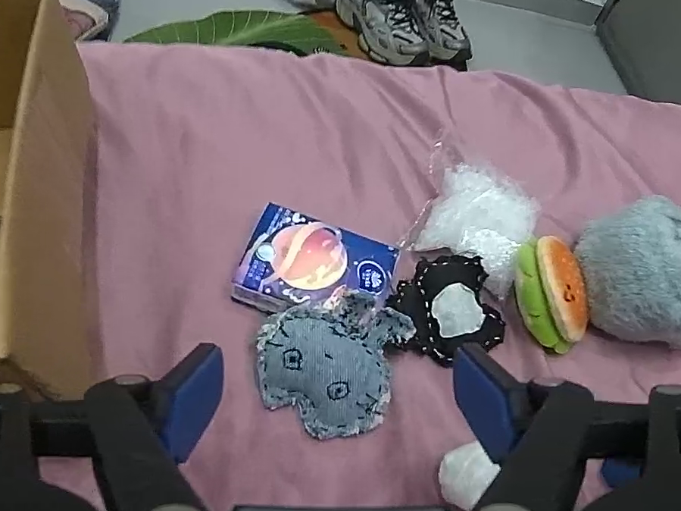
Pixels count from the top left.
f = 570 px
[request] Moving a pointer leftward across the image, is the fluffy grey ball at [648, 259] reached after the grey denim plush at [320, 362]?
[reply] No.
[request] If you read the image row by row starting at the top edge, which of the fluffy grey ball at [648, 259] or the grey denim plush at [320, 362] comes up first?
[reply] The fluffy grey ball.
